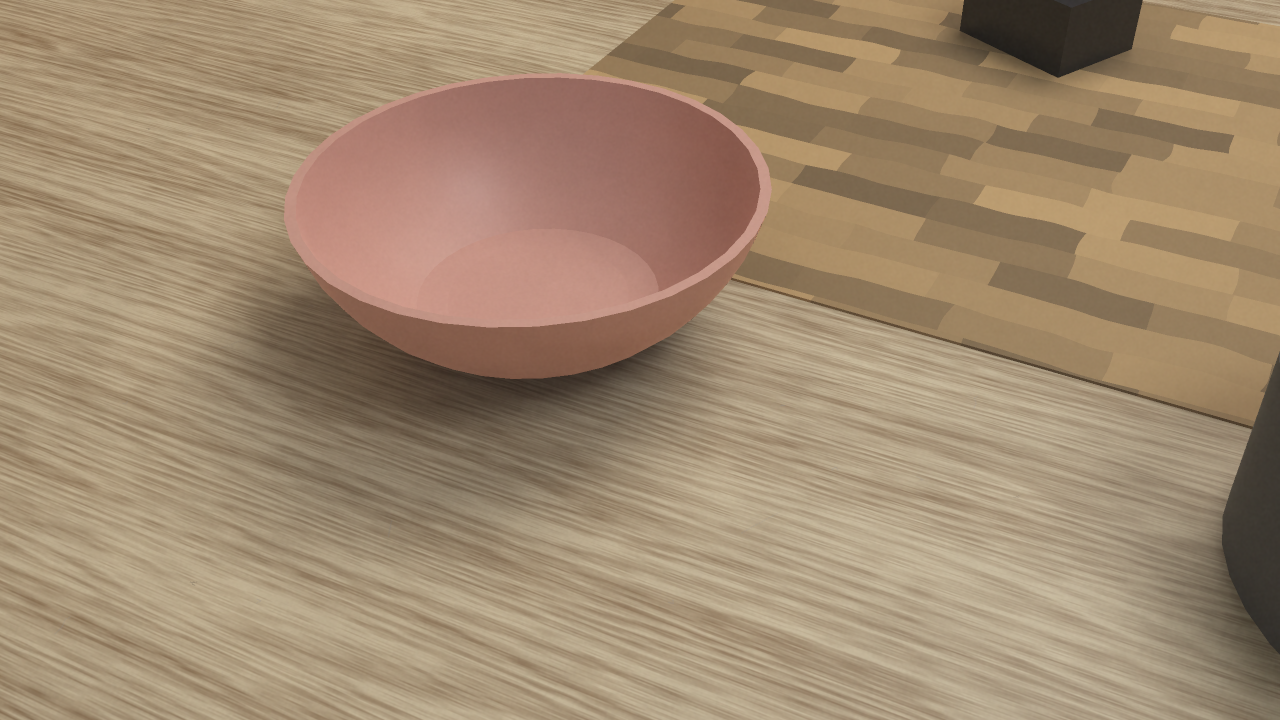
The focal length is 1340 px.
Q: What's the camera depth reading for the bowl at (x=529, y=220), in centimeters? Tell me briefly.
A: About 41.0 cm.
Q: So how far away from us is the point at (x=293, y=193) in this picture, in centimeters? Tell me briefly.
A: About 35.7 cm.
Q: How much distance separates the camera from the point at (x=538, y=128), in centimeters? Tell me briefly.
A: That's 41.2 cm.
Q: For the log: distance between the point at (x=556, y=201) and the bowl at (x=529, y=220), in centimeters? Tell me briefly.
A: Approximately 1.0 cm.
Q: How far apart are the point at (x=369, y=474) and the point at (x=535, y=317) in real space, point to point, in centimeters? Tell me briefly.
A: That's roughly 6.9 cm.
Q: Distance from camera: which is greater, the point at (x=556, y=201) or the point at (x=829, y=685)? Tell me briefly.
A: The point at (x=556, y=201) is the more distant one.
Q: How far is the point at (x=829, y=685) located from the point at (x=538, y=128), in centimeters? Tell me briefly.
A: I'd say 20.4 cm.
